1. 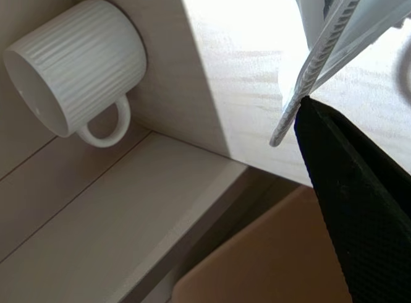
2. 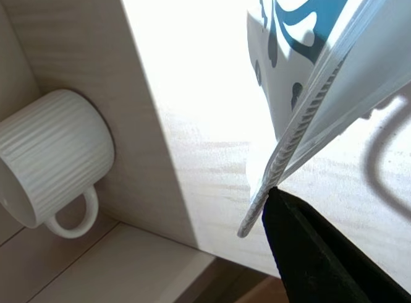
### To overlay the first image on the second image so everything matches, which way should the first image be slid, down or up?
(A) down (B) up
(A) down

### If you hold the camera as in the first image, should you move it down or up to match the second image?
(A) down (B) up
(B) up

